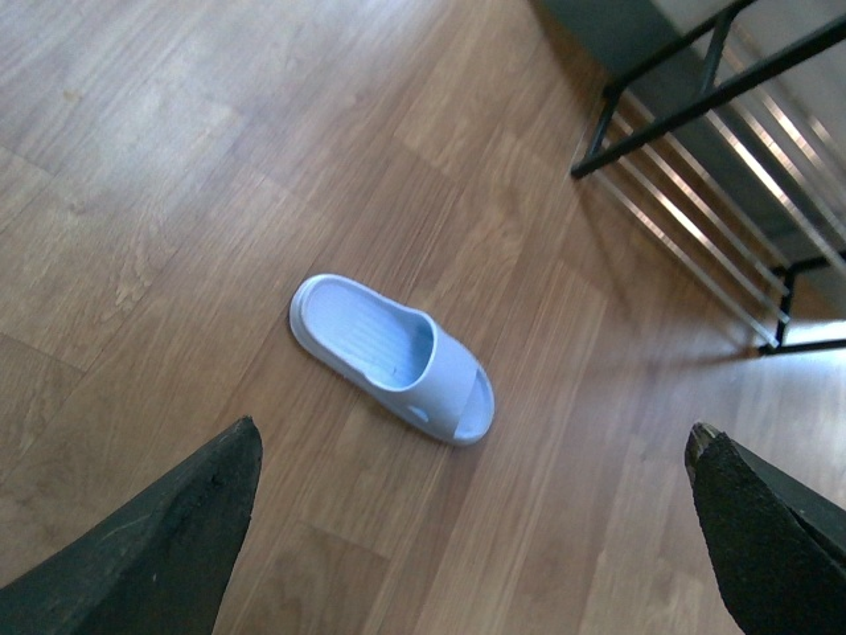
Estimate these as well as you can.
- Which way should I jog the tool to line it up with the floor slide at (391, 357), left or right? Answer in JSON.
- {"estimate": "left"}
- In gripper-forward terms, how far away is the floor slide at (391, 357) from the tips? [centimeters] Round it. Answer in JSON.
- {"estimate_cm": 37}
